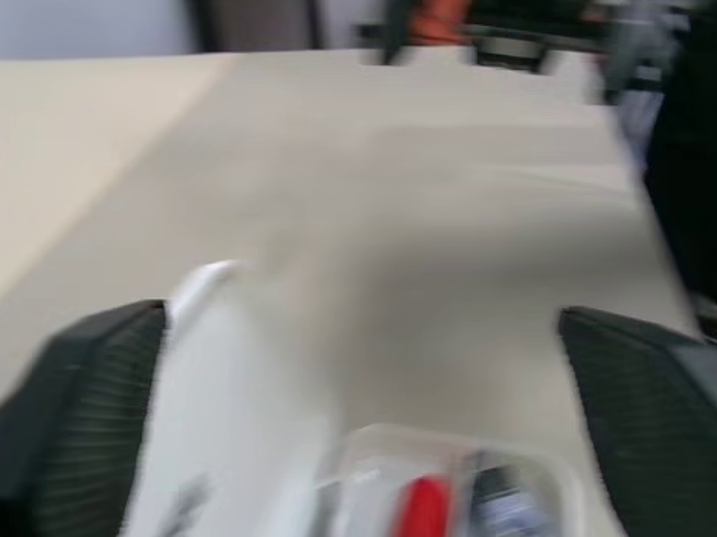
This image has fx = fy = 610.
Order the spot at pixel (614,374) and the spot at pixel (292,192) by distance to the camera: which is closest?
It's the spot at pixel (614,374).
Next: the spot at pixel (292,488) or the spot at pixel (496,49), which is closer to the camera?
The spot at pixel (292,488) is in front.
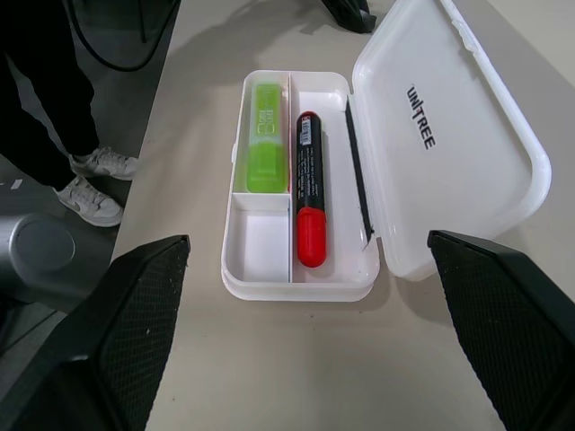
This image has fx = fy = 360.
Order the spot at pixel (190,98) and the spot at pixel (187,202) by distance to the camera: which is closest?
It's the spot at pixel (187,202).
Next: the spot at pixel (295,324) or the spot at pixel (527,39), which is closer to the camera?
The spot at pixel (295,324) is in front.
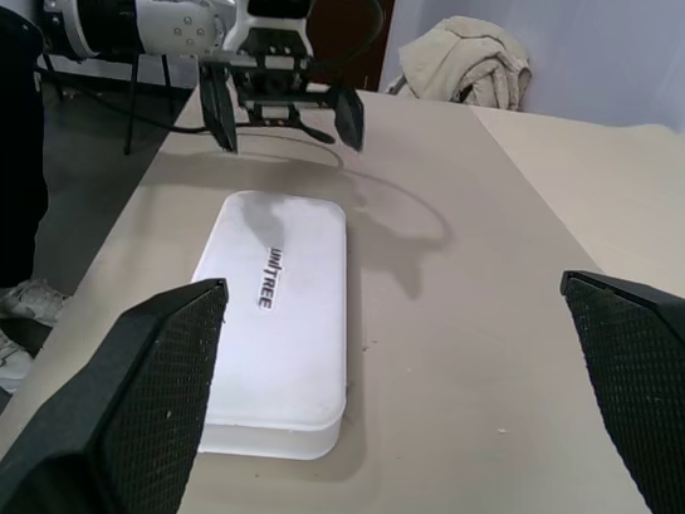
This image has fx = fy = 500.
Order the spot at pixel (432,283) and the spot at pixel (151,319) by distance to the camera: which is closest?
It's the spot at pixel (151,319).
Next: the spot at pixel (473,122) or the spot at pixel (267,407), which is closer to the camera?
The spot at pixel (267,407) is in front.
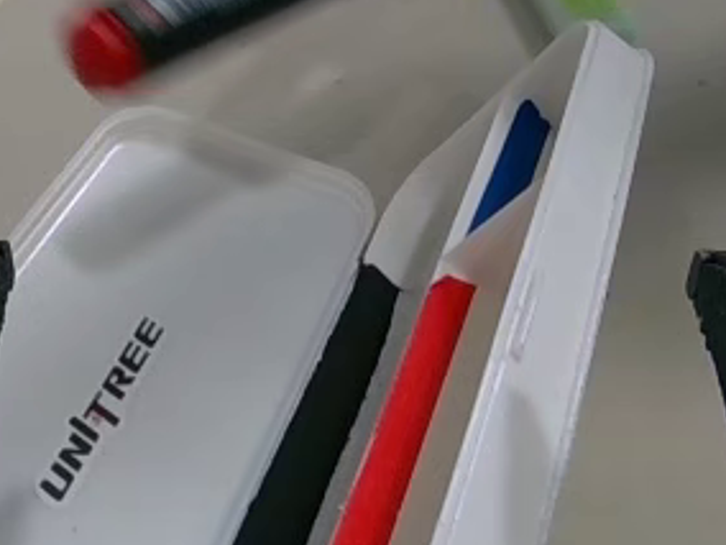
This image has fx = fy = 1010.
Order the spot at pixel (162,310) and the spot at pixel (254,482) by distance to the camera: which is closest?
It's the spot at pixel (254,482).
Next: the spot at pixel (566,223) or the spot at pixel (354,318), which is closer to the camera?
The spot at pixel (566,223) is in front.
